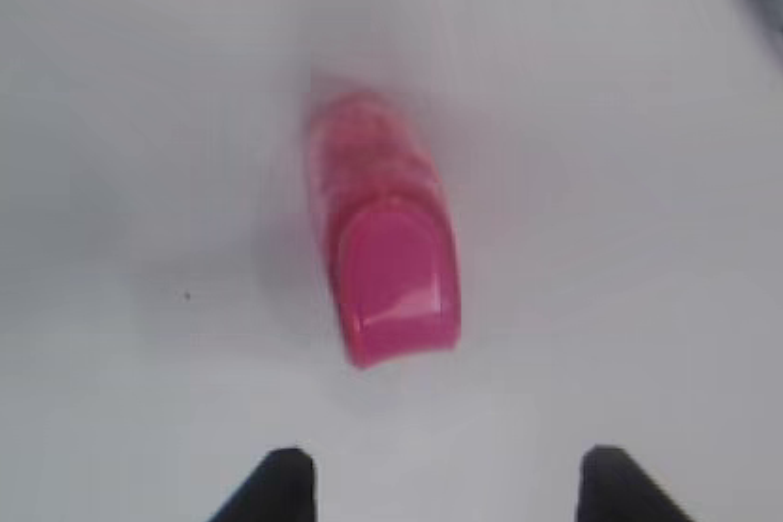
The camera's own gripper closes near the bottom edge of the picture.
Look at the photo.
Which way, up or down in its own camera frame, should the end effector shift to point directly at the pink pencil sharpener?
Up

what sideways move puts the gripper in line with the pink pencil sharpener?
Left: 9 mm

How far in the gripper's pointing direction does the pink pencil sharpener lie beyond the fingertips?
About 20 mm

